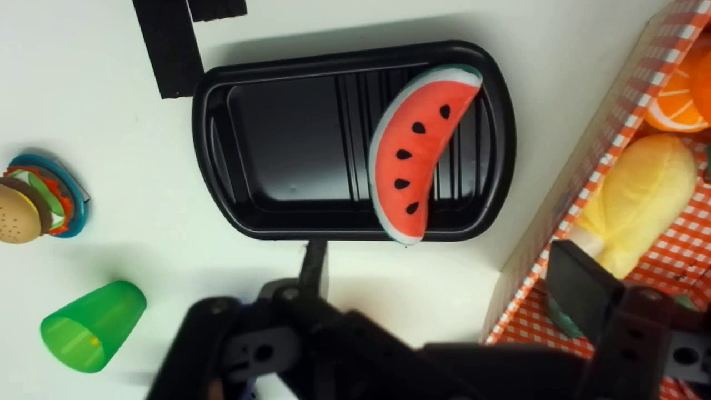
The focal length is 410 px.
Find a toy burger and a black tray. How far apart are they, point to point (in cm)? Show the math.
Toy burger: pixel (43, 199), depth: about 41.1 cm
Black tray: pixel (287, 113), depth: about 34.4 cm
Offset across the image: about 26.7 cm
Depth offset = 41.1 - 34.4 = 6.7 cm
Distance = sqrt(offset across the image^2 + depth offset^2) = sqrt(26.7^2 + 6.7^2) = 27.5 cm
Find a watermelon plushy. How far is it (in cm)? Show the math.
Pixel: (428, 107)
Edge pixels: (382, 226), (444, 65)
Apparent size = sqrt((444 - 382)^2 + (226 - 65)^2) = 173 px
Actual size: about 12.5 cm
Distance = focal length * actual size / apparent size = 410 * 12.5 / 173 = 29.6 cm
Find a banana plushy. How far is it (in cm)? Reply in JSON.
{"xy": [637, 201], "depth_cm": 25.5}
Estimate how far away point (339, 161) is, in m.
0.353
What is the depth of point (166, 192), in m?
0.413
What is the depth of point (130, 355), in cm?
54.5
